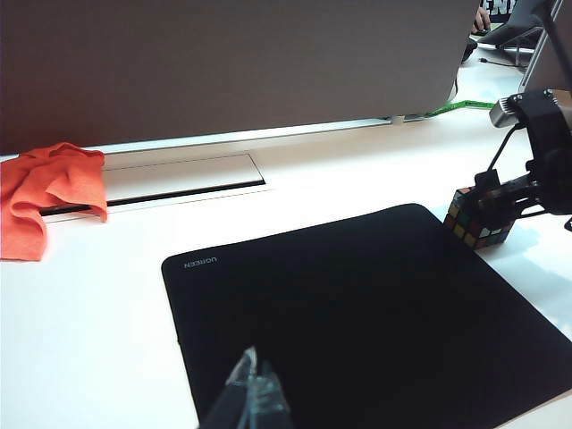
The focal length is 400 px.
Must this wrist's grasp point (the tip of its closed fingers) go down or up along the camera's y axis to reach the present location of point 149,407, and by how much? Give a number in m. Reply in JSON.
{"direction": "down", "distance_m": 0.117}

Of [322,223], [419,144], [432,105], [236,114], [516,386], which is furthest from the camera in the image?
[432,105]

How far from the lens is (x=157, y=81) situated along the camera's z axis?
0.58 m

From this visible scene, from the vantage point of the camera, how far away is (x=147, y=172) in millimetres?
593

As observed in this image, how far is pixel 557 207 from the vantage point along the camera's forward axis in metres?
0.39

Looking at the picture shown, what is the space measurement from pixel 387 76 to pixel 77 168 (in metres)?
0.51

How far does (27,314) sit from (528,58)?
4.441 ft

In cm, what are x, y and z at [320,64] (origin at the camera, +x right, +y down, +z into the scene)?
(4.3, -24.1, 65.0)

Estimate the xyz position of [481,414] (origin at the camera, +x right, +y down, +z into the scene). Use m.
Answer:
(0.157, 0.166, 0.341)

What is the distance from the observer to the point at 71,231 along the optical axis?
0.48m

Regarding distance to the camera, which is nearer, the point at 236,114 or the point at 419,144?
the point at 236,114

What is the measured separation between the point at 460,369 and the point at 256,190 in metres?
0.34

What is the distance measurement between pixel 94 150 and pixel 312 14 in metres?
0.38

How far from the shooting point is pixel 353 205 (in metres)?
0.57

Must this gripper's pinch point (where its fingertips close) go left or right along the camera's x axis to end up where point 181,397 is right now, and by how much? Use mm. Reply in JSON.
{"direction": "left", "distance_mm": 83}

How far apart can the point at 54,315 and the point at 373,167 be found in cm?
48.0

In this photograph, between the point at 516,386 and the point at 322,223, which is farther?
the point at 322,223

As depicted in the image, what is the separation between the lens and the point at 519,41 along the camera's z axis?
3.878ft

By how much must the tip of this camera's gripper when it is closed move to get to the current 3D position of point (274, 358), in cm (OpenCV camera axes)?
(-0.8, 9.1, 27.2)

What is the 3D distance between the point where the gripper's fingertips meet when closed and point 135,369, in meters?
0.30

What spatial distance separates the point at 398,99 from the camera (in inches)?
29.60

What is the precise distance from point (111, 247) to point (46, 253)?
6.7cm

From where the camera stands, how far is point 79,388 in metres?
0.34

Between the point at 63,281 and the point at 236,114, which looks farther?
the point at 236,114

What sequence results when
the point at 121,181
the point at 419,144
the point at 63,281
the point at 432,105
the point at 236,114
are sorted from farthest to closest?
the point at 432,105
the point at 419,144
the point at 236,114
the point at 121,181
the point at 63,281

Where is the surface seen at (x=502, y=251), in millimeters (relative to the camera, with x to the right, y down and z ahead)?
(264, 45, 516)

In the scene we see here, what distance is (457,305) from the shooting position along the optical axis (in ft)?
1.43
